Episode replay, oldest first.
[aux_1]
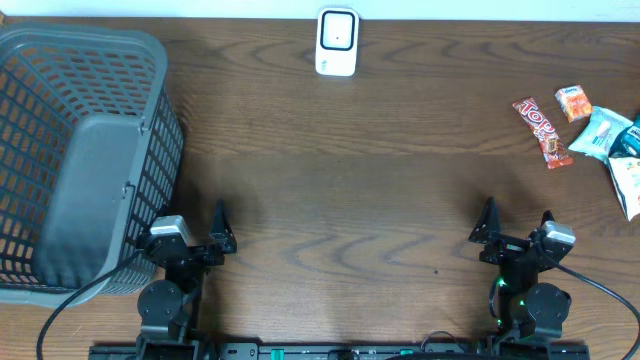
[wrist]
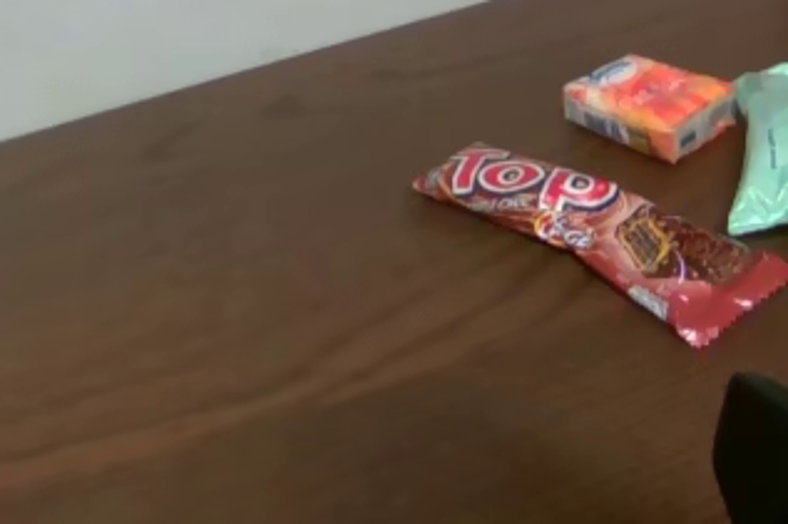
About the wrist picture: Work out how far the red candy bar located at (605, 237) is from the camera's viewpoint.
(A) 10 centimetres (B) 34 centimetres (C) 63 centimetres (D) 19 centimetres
B
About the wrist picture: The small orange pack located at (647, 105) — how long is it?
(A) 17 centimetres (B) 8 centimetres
B
